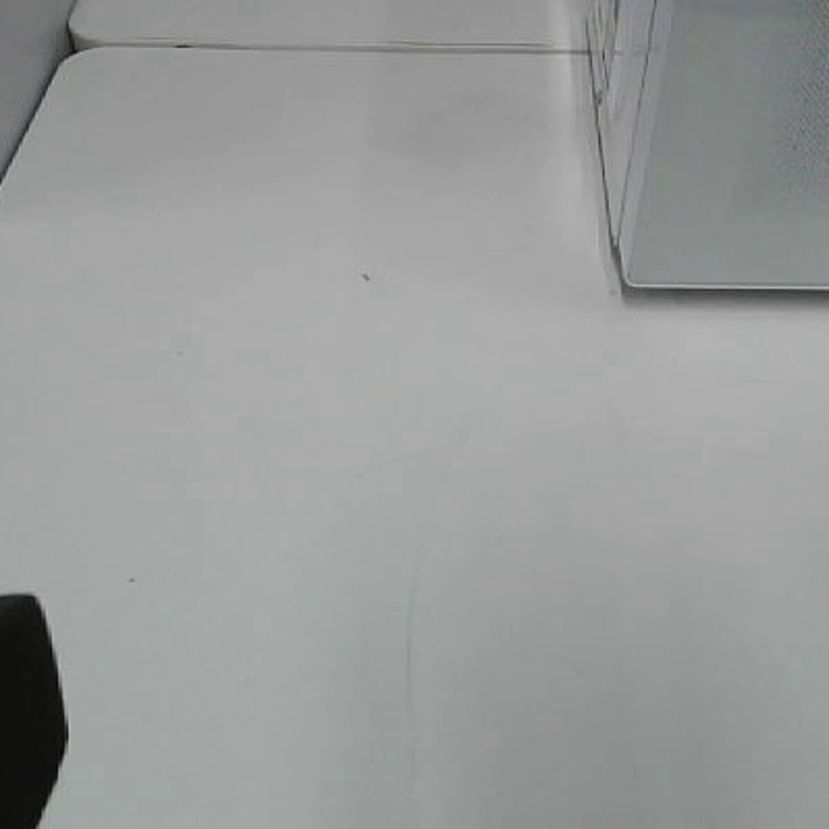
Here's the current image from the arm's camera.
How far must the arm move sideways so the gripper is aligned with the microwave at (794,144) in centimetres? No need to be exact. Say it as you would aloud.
Right by fifteen centimetres

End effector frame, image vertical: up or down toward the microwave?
Up

